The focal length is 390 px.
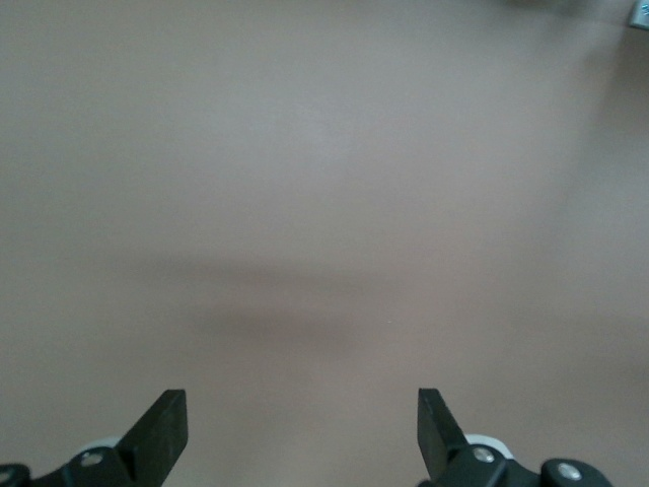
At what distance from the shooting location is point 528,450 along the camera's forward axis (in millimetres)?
666

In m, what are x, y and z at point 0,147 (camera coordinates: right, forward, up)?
(-0.421, 0.502, 0.129)

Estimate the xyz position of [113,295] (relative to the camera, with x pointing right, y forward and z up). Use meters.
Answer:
(-0.301, 0.548, -0.067)

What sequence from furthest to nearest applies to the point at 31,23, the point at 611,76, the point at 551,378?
the point at 551,378 → the point at 611,76 → the point at 31,23

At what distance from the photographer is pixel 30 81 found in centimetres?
49.5

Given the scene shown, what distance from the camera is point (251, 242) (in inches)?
22.02

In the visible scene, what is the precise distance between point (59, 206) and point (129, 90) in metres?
0.181

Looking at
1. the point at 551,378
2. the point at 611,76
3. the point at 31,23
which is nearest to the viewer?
the point at 31,23

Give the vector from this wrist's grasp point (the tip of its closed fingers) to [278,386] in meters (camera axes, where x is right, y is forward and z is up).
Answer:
(-0.065, 0.433, -0.148)

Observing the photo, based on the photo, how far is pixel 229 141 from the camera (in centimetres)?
53.4

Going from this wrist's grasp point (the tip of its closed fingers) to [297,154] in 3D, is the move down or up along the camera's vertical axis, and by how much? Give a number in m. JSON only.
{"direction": "up", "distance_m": 0.192}

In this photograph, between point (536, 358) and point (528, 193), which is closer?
point (528, 193)

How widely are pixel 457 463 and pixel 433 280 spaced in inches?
20.05

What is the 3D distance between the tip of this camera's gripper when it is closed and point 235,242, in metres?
0.416

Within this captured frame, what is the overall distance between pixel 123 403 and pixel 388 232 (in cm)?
46.4

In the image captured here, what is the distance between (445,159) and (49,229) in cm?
55.9

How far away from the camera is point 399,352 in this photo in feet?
2.006

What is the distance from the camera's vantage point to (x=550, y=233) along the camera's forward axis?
0.610 meters

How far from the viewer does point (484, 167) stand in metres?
0.581

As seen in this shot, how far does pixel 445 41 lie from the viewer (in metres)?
0.545

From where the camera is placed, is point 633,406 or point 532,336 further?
point 633,406

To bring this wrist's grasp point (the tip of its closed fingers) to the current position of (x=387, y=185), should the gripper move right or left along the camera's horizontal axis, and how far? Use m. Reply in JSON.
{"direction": "right", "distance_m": 0.097}

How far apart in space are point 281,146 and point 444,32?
0.911 feet

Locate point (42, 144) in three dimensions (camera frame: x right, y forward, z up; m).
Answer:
(-0.372, 0.508, 0.135)

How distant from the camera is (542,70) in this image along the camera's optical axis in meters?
0.567

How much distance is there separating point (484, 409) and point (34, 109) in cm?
78.8

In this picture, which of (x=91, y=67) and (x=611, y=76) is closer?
(x=91, y=67)
